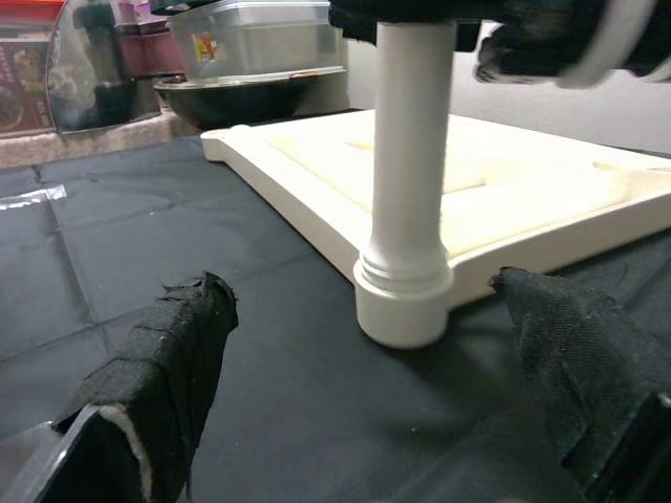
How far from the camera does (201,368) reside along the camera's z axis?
81mm

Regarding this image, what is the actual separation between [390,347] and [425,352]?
0.019m

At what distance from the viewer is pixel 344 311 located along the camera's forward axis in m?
0.273

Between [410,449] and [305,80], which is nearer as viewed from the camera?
[410,449]

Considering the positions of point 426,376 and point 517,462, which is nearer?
point 517,462

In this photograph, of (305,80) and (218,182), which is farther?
(305,80)

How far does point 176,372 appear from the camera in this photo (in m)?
0.071

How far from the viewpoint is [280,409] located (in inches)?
8.10

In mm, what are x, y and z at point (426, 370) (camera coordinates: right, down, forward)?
(46, 63, 223)

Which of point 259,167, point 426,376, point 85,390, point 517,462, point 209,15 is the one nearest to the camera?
point 85,390

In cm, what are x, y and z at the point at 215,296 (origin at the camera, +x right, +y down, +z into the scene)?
(-2.6, 1.0, 9.2)

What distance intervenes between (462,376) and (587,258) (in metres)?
0.153

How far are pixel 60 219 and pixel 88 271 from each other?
149 millimetres

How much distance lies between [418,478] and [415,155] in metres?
0.135

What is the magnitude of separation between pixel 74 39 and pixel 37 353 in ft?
3.111

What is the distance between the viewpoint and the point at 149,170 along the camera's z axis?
0.598 metres

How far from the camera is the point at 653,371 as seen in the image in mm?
61

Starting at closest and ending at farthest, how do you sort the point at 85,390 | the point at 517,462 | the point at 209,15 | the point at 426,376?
the point at 85,390, the point at 517,462, the point at 426,376, the point at 209,15

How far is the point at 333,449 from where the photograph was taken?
0.604 feet

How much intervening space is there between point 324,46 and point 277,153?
1.830 ft

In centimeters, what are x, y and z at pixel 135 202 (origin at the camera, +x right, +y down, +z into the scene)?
(-23.0, -5.4, 48.3)

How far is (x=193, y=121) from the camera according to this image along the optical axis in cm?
91.3

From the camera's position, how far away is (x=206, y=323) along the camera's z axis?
0.279ft
